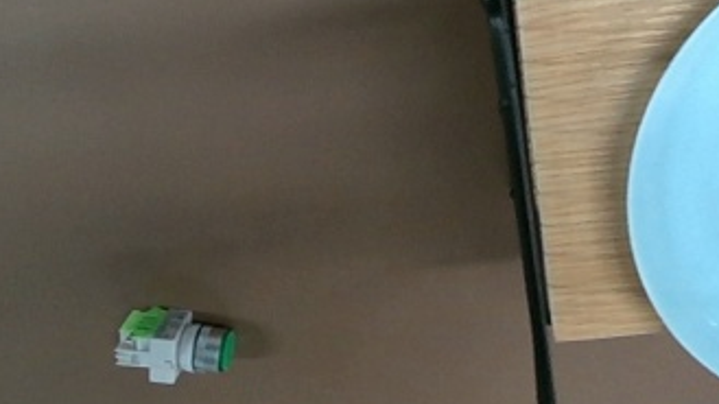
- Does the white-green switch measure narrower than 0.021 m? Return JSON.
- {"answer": false}
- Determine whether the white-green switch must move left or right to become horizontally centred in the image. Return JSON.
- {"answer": "right"}
